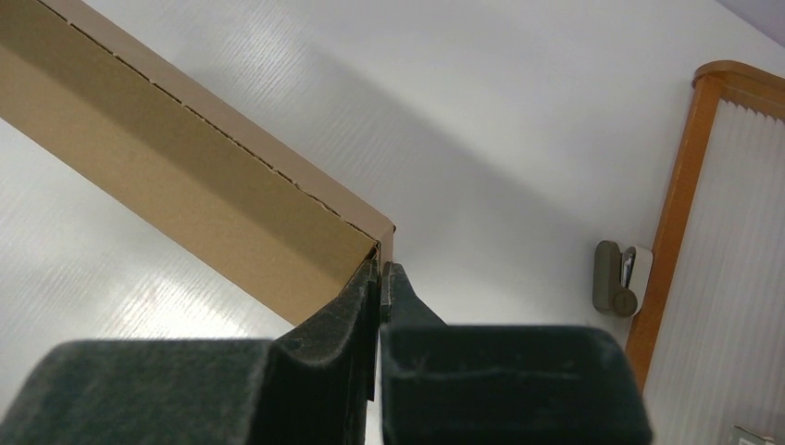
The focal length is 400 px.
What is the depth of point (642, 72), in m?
0.393
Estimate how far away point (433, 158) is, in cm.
37.1
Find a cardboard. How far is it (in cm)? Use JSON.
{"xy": [96, 97], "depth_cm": 17.6}
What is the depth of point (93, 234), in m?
0.345
